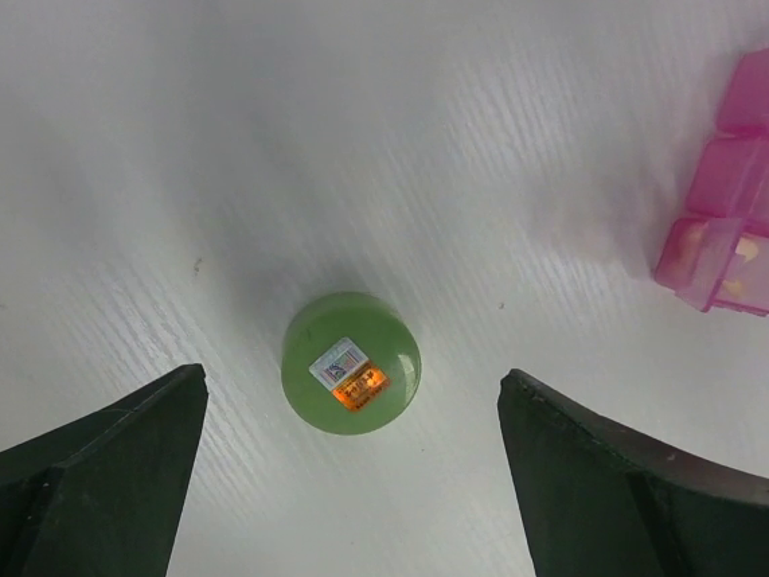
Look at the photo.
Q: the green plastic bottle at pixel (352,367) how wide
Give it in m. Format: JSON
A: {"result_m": 0.047}
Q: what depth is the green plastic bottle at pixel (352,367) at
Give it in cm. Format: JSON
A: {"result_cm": 17.9}
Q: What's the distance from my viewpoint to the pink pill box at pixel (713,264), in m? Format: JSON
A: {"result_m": 0.172}
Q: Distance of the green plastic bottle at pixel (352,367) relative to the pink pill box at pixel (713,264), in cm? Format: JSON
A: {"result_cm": 12.5}
